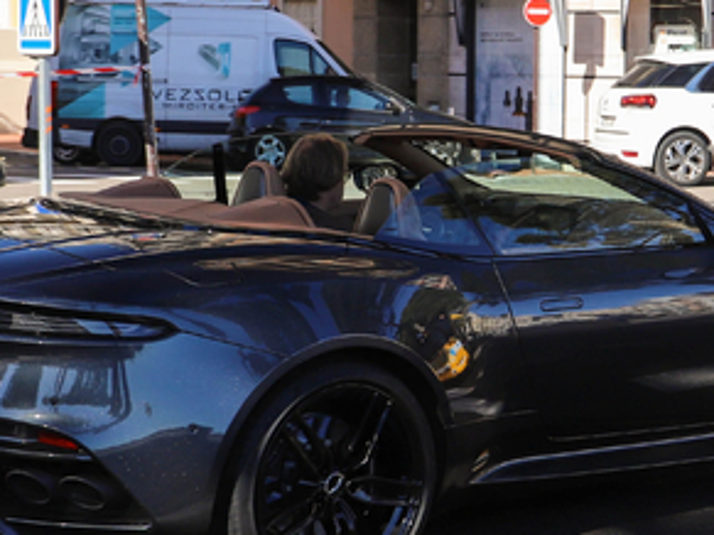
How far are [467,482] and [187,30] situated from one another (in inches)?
790

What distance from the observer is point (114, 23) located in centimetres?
2488

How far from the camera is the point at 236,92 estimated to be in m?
24.2

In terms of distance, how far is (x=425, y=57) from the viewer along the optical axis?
99.9 feet

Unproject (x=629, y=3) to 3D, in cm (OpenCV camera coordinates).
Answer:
(461, -447, 2813)

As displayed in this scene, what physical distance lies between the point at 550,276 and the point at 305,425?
1.03 metres

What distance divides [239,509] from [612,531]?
154cm

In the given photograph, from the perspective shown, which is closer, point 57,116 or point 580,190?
point 580,190

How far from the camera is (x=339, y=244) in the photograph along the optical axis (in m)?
4.76

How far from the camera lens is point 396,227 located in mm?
4909

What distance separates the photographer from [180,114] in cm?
2423

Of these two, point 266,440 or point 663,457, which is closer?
point 266,440

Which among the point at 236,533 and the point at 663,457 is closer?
the point at 236,533

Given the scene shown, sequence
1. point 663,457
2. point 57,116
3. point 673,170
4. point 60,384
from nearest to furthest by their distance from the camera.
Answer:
point 60,384, point 663,457, point 673,170, point 57,116

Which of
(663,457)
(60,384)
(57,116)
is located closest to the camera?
(60,384)

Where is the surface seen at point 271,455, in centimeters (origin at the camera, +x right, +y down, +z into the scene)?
(-22, 49, 430)

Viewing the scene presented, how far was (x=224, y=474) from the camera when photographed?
422 cm

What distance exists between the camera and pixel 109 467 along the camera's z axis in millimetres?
4058

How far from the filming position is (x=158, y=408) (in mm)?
4088

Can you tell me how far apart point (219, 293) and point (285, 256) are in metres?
0.33

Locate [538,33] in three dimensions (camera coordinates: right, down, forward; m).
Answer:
(3.14, -4.06, 28.74)

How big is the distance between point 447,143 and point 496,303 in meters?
0.82

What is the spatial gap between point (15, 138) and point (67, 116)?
32.5 feet
